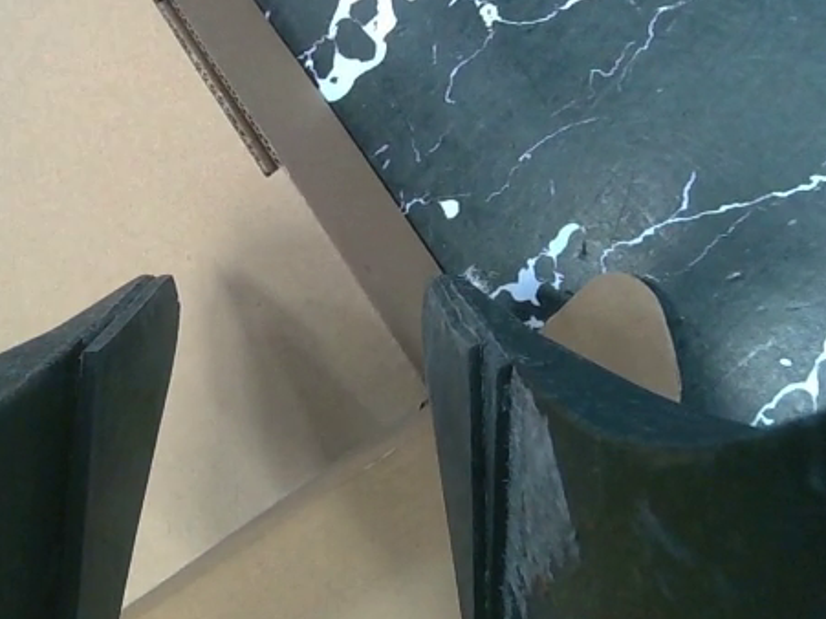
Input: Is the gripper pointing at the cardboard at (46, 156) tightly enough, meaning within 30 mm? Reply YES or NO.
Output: NO
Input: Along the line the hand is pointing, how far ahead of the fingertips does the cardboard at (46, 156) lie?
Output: about 5.5 cm
